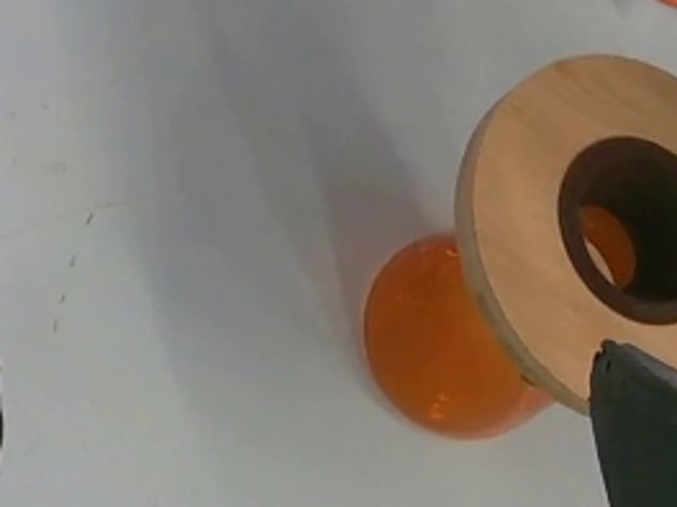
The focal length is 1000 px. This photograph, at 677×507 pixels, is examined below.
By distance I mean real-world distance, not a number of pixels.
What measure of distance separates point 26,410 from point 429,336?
15.7 cm

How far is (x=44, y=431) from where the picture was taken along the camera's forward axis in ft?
1.211

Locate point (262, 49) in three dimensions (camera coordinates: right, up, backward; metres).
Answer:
(-0.034, 0.092, -0.449)

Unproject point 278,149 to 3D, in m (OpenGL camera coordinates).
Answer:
(-0.027, 0.045, -0.437)

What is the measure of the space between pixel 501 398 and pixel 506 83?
0.553ft

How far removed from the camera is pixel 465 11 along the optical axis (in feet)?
1.631

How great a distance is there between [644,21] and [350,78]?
0.181m

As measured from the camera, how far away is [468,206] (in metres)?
0.297

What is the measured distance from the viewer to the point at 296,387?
40.9 cm

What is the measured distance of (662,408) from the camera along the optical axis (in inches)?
4.87

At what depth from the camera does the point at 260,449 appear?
15.60 inches

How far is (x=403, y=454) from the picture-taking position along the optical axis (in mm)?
417

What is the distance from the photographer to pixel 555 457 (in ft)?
1.451

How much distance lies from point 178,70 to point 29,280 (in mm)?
113

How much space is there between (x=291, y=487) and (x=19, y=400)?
0.362 ft

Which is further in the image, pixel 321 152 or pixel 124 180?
pixel 321 152

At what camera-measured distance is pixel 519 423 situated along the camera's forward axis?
0.429m

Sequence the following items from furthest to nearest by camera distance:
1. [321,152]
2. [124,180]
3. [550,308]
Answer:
[321,152] → [124,180] → [550,308]

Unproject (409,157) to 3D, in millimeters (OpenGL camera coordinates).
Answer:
(32, 44, -460)

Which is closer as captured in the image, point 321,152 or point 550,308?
point 550,308

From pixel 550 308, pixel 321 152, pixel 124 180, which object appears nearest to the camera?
pixel 550 308

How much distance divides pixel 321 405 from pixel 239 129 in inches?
4.87
